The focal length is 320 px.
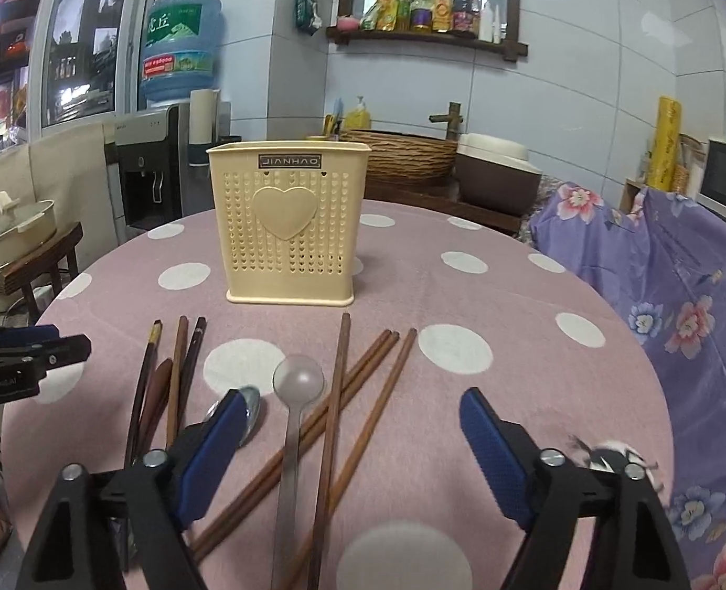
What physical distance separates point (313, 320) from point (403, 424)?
136 mm

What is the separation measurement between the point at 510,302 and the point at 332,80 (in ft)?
4.010

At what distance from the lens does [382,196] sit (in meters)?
0.838

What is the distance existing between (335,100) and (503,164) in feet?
2.707

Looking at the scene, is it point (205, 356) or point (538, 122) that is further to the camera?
point (538, 122)

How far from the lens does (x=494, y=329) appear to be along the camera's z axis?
1.021 ft

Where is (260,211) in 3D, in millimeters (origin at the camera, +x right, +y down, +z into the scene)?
(-89, -74, 266)

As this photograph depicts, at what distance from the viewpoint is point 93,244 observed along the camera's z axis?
32.63 inches

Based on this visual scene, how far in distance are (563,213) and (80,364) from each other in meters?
0.945

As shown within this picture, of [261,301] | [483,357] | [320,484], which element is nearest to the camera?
[320,484]

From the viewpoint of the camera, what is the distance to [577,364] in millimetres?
269

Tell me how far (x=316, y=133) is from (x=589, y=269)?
43.45 inches

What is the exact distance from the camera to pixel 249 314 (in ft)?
0.982

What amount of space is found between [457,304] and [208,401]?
0.268 meters

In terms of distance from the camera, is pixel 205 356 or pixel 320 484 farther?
pixel 205 356

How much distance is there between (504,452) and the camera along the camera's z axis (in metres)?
0.073

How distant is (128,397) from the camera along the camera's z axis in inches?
7.52

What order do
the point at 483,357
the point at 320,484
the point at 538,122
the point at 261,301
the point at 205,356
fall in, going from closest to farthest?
the point at 320,484 → the point at 205,356 → the point at 483,357 → the point at 261,301 → the point at 538,122

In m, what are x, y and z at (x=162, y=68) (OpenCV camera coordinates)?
(-0.595, -0.695, 0.653)

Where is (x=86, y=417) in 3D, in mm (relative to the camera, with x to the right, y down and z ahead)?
(-210, 91, 164)

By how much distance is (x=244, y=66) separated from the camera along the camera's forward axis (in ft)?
2.690

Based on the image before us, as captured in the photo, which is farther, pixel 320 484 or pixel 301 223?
pixel 301 223

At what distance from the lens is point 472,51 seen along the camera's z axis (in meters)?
0.904
